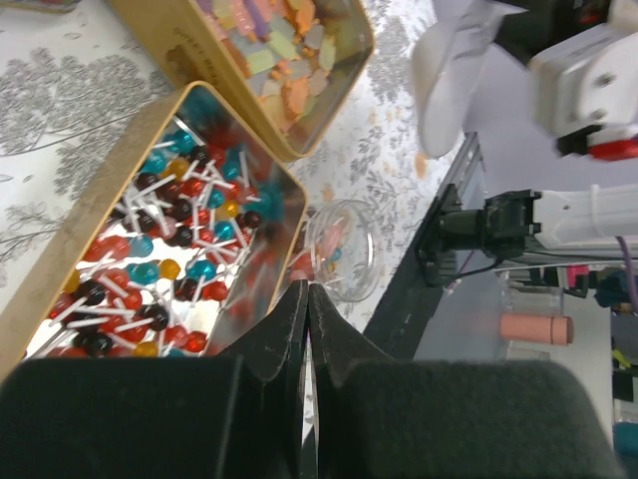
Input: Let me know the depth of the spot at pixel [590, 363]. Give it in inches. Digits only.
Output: 83.2
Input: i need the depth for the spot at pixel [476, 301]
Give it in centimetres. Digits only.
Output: 76.9
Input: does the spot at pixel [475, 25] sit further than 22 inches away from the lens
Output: No
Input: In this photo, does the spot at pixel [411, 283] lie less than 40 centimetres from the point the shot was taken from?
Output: No
